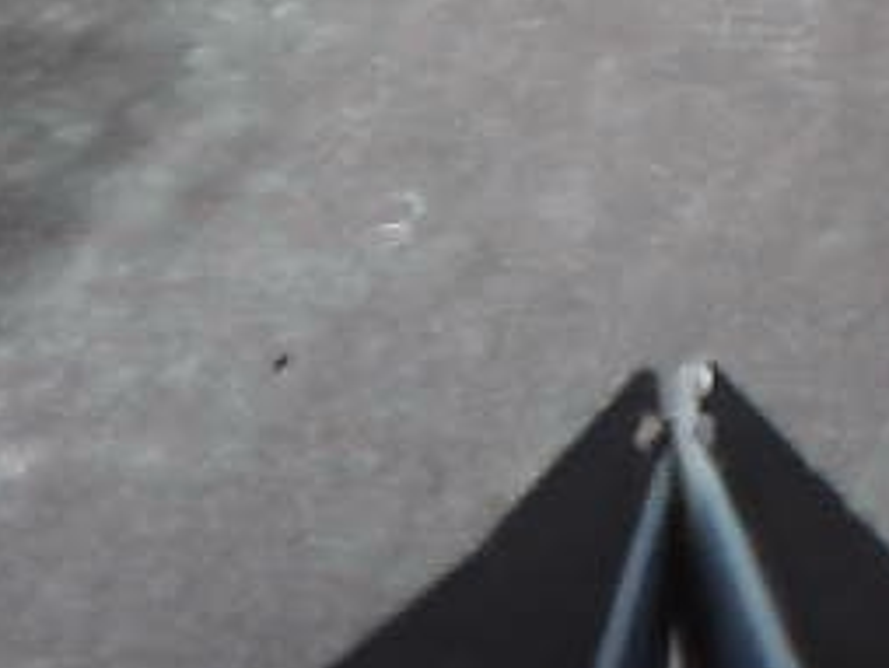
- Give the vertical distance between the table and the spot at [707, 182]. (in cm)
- 0.0 centimetres
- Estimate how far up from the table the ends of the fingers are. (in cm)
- 12.4 centimetres
